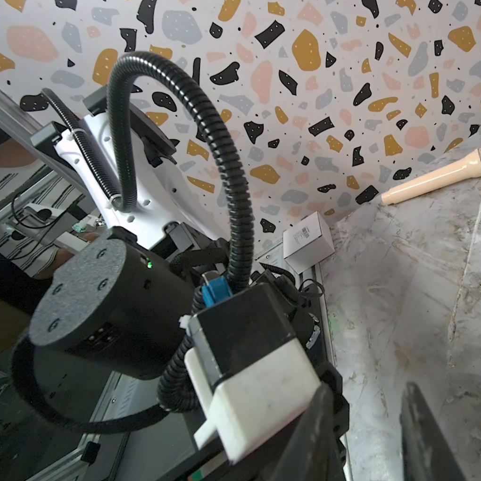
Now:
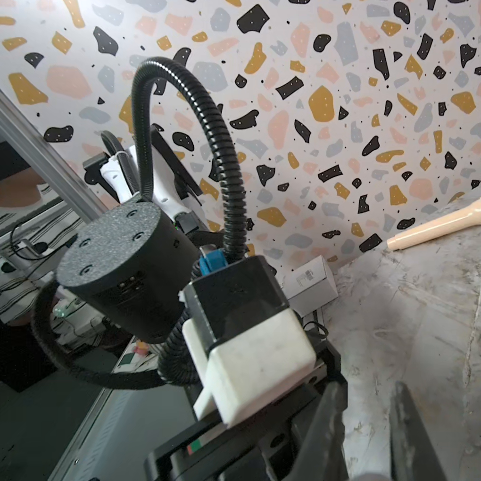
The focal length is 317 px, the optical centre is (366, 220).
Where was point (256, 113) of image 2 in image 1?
[237, 66]
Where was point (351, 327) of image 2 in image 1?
[346, 283]
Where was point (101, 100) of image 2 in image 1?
[70, 62]
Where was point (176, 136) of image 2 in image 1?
[155, 96]
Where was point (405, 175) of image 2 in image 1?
[400, 124]
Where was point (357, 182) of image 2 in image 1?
[349, 134]
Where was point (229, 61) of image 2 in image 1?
[201, 7]
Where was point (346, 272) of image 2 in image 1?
[342, 227]
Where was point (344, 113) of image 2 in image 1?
[331, 59]
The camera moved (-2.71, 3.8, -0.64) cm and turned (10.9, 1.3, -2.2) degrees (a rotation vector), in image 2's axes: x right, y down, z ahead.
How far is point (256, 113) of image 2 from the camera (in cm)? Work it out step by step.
Match in image 1: (237, 66)
Lens distortion: small, but non-square pixels can throw off triangulation
Estimated depth: about 63.9 cm
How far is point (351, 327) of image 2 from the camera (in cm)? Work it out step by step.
Match in image 1: (346, 283)
Lens distortion: small, but non-square pixels can throw off triangulation
Estimated depth: about 54.5 cm
